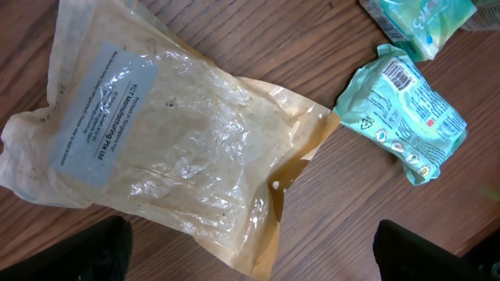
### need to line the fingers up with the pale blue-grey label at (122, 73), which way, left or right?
Left.

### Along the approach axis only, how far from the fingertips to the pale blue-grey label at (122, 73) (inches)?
Around 2.9 inches.

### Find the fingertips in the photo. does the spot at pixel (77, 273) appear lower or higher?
Lower.

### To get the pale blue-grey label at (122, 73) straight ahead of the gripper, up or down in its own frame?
Up.

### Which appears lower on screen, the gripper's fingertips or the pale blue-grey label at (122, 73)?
The gripper's fingertips.

